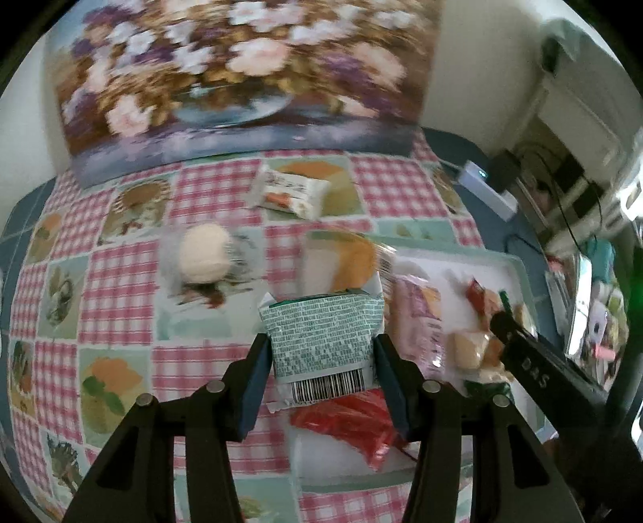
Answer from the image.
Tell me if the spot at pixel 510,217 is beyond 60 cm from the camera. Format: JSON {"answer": false}
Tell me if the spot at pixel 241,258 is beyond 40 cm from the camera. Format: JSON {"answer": false}
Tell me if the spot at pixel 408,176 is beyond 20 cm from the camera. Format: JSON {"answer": true}
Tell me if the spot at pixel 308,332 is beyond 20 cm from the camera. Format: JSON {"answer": false}
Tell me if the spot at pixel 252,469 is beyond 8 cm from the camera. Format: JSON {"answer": true}
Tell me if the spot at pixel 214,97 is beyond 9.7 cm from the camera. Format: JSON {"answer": true}
